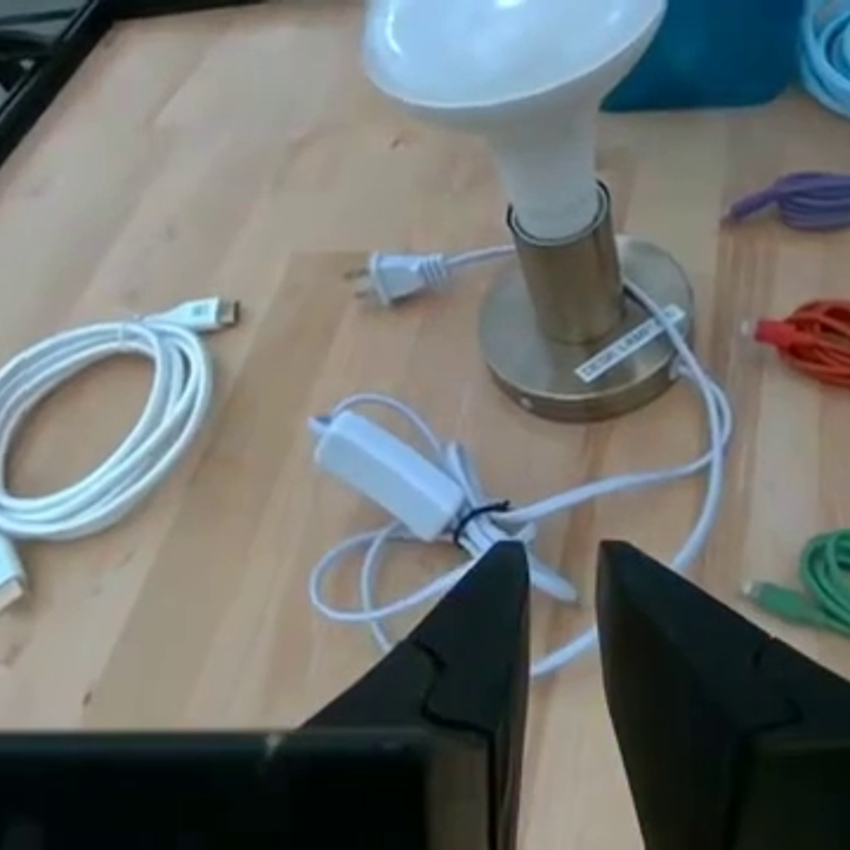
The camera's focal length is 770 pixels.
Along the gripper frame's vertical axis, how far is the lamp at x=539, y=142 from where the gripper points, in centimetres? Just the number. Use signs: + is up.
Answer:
5.9
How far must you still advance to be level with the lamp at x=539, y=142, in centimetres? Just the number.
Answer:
15.5
